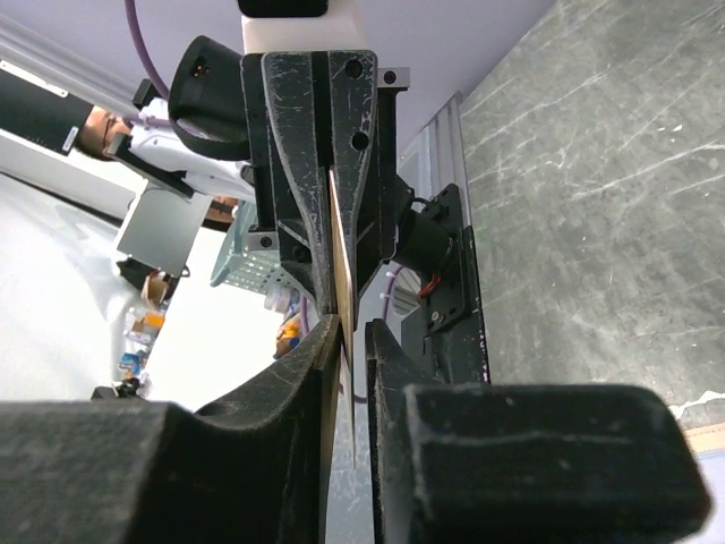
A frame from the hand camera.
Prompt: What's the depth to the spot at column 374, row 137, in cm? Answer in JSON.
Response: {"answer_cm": 19.9}

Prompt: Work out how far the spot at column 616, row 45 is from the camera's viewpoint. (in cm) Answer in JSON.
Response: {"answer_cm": 42.1}

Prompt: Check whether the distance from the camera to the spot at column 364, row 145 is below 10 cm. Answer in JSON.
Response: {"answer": false}

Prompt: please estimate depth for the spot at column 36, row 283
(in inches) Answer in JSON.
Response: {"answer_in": 111.5}

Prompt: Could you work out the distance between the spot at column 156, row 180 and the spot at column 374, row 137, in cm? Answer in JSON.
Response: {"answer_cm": 37.7}

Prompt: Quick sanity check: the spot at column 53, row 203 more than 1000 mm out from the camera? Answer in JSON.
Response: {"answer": true}

